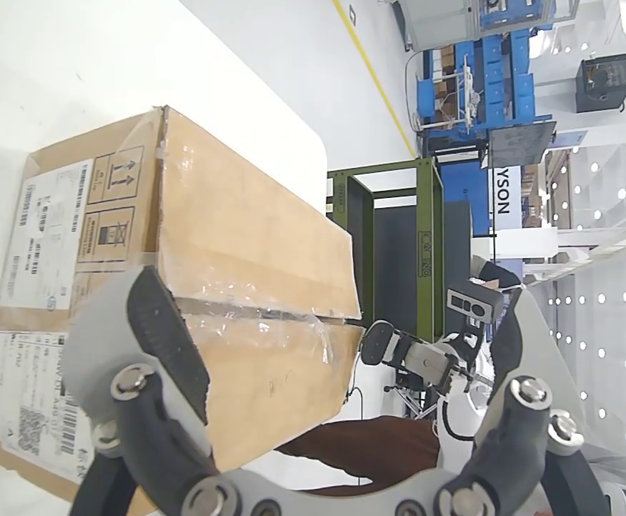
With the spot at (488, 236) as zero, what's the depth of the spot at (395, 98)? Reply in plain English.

That's about -137.1 cm.

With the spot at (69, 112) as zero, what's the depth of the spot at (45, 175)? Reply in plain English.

That's about -5.5 cm.

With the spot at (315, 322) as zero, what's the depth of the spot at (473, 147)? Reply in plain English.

That's about 414.4 cm.

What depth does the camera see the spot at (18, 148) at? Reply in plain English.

That's 28.5 cm.

